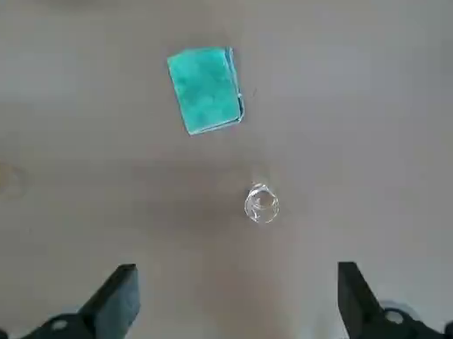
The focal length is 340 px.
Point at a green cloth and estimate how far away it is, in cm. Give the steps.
Pixel: (202, 74)
Edge pixels: (198, 49), (216, 128)
Apparent span = √((216 - 198)² + (128 - 49)²) = 81 px
Real span ≈ 14.7 cm
Distance = focal length × real span / apparent span = 340 × 14.7 / 81 = 61.7 cm
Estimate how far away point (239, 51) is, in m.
0.628
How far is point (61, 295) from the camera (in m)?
0.691
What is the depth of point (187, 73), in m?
0.616
